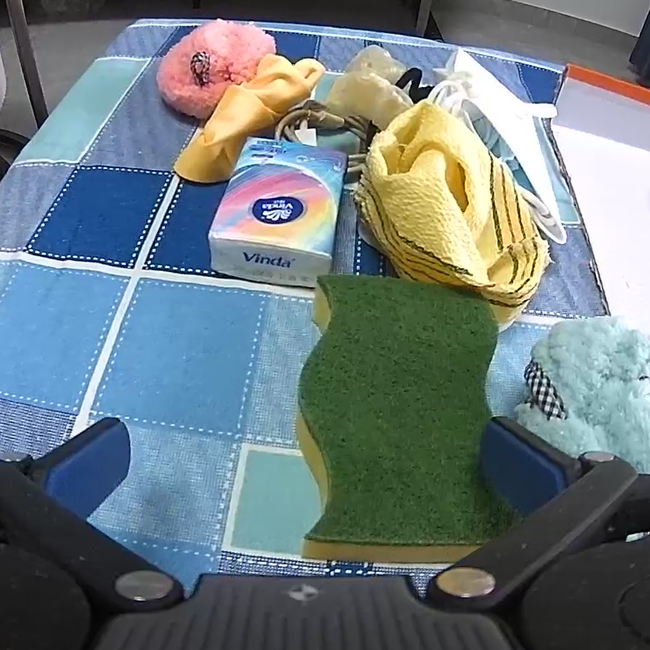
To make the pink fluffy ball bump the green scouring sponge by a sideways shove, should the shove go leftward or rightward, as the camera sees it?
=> rightward
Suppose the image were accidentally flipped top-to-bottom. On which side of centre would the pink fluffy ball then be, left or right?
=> left
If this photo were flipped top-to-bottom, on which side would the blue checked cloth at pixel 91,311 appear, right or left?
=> left
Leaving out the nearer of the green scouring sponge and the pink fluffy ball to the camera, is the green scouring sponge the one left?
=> no
